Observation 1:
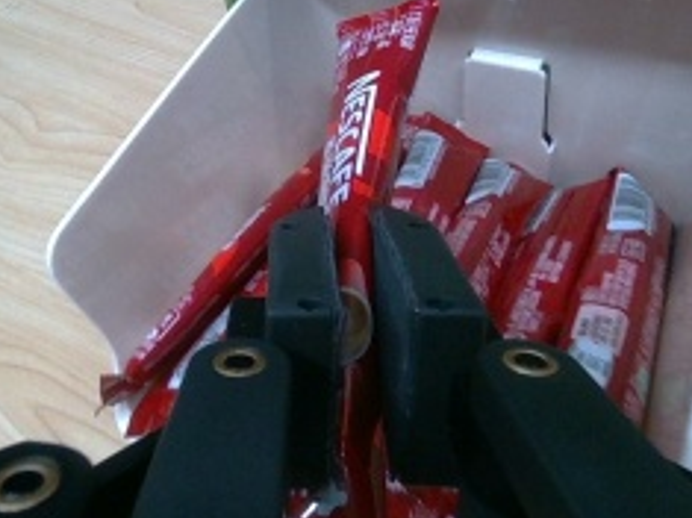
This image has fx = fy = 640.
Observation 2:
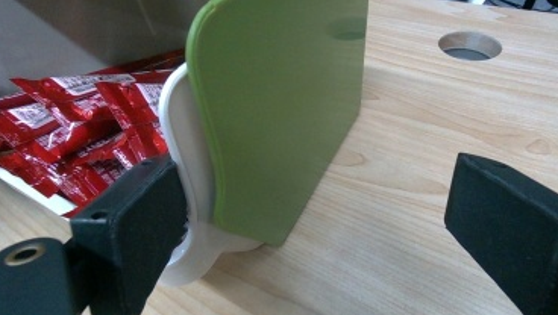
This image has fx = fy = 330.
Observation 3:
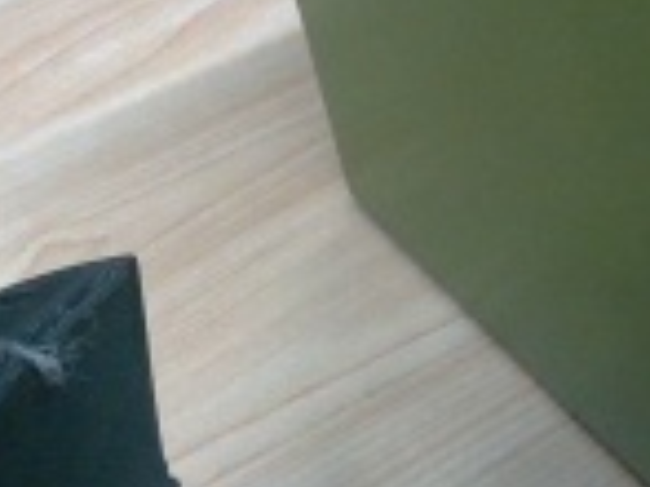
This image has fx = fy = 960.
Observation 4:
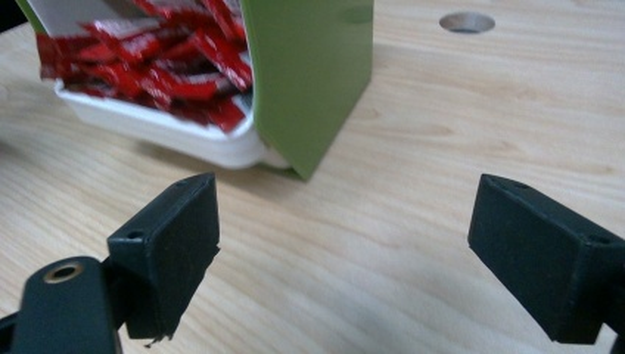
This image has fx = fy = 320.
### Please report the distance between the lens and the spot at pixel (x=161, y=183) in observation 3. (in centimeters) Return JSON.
{"estimate_cm": 24.2}

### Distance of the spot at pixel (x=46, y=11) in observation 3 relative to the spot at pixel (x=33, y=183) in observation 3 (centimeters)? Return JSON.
{"estimate_cm": 7.2}

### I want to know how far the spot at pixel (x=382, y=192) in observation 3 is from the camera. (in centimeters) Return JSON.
{"estimate_cm": 20.2}

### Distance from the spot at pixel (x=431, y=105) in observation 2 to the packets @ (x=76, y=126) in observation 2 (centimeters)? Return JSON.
{"estimate_cm": 22.0}

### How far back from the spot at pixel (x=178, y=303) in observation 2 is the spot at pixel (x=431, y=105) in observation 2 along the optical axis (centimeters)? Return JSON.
{"estimate_cm": 7.6}

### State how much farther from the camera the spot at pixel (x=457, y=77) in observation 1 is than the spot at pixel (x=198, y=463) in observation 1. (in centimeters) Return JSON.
{"estimate_cm": 16.0}

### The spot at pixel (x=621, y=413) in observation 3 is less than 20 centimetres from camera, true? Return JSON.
{"estimate": true}

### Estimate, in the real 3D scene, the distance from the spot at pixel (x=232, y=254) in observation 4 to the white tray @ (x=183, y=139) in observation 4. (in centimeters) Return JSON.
{"estimate_cm": 6.3}

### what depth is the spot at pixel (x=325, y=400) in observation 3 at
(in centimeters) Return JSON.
{"estimate_cm": 19.3}

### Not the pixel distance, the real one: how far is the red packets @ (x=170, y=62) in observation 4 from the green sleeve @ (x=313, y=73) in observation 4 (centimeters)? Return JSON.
{"estimate_cm": 6.6}

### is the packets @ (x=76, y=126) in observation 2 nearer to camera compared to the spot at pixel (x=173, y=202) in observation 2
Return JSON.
{"estimate": false}

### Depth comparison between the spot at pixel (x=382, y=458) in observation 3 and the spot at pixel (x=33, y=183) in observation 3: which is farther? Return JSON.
{"estimate": "spot at pixel (x=33, y=183) in observation 3"}

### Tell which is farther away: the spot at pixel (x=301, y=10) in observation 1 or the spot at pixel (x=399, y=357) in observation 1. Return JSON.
{"estimate": "spot at pixel (x=301, y=10) in observation 1"}

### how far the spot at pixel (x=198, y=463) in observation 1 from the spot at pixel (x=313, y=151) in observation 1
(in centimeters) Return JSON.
{"estimate_cm": 18.9}

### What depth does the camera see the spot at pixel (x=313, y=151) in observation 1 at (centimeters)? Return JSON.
{"estimate_cm": 23.7}

